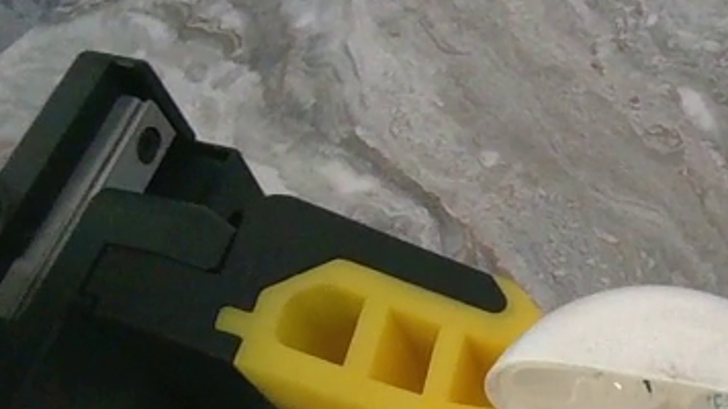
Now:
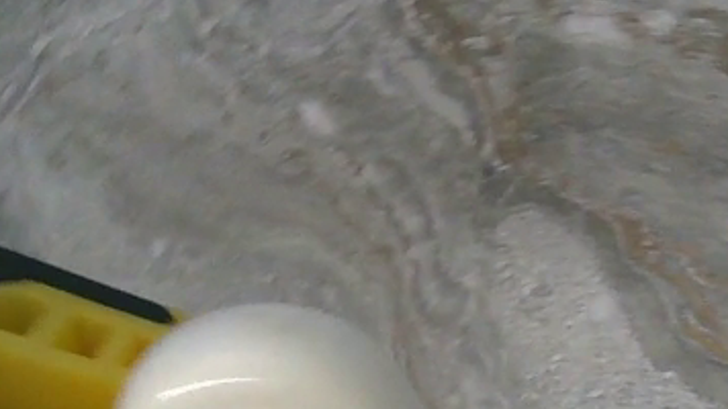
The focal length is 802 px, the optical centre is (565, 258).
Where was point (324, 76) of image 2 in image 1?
[713, 73]
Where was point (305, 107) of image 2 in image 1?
[687, 93]
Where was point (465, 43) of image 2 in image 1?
out of view
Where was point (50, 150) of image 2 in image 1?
[385, 15]
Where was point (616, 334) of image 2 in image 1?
out of view
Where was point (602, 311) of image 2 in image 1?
out of view
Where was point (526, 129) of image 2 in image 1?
out of view
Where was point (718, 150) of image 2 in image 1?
out of view
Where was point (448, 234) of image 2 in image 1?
out of view
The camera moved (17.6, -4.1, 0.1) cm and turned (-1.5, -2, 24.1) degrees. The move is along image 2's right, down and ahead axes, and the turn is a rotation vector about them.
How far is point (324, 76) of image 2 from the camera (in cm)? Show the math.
Match in image 1: (713, 73)
Lens distortion: small
With the camera's turn undone = (713, 73) rotated by (1.5, 2, -24.1) degrees = (648, -1)
Parallax in x = 648 - 324 = 324 px
Pixels from centre = 648 - 565 = 83 px
Depth = (focal length × move right - pixels from centre × move ahead) / parallax = (802 × 17.6 - 83 × 0.1) / 324 = (14115.2 - 8.3) / 324 = 14106.9 / 324 = 43.5 cm
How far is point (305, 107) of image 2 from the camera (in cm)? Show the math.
Match in image 1: (687, 93)
Lens distortion: small
With the camera's turn undone = (687, 93) rotated by (1.5, 2, -24.1) degrees = (632, 29)
Parallax in x = 632 - 305 = 327 px
Pixels from centre = 632 - 565 = 67 px
Depth = (focal length × move right - pixels from centre × move ahead) / parallax = (802 × 17.6 - 67 × 0.1) / 327 = (14115.2 - 6.7) / 327 = 14108.5 / 327 = 43.1 cm
